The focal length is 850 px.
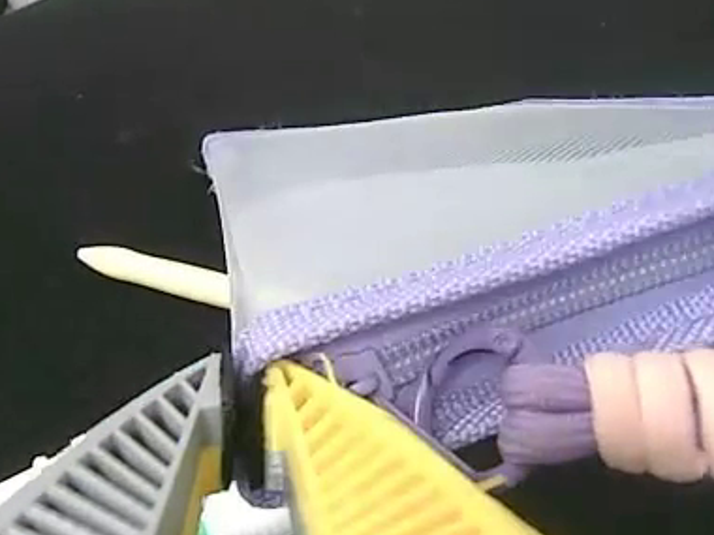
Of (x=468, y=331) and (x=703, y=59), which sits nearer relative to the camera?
(x=468, y=331)

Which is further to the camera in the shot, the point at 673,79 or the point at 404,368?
the point at 673,79

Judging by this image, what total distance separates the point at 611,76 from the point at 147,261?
0.21m

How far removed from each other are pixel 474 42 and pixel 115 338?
207mm

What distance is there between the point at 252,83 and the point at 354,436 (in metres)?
0.29

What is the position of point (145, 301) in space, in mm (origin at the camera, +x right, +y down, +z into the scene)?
(-77, 12, 308)

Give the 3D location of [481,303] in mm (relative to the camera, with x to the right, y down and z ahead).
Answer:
(21, 6, 143)

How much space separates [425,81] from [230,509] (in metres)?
0.21

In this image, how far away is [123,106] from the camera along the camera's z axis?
378 mm

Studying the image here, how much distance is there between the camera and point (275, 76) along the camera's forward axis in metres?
0.38

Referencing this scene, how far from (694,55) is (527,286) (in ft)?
0.91

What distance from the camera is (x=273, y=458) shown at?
0.373ft

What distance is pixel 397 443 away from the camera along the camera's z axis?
0.340ft

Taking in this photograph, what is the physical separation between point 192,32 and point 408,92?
0.379 feet

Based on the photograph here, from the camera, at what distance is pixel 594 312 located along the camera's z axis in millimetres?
152

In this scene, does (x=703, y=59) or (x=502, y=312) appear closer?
(x=502, y=312)

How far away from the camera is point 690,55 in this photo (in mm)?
377

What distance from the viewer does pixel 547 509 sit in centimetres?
23.0

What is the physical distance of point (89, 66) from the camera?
396 millimetres

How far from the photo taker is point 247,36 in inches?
15.72

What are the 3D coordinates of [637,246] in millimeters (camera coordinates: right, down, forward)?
(48, -4, 150)
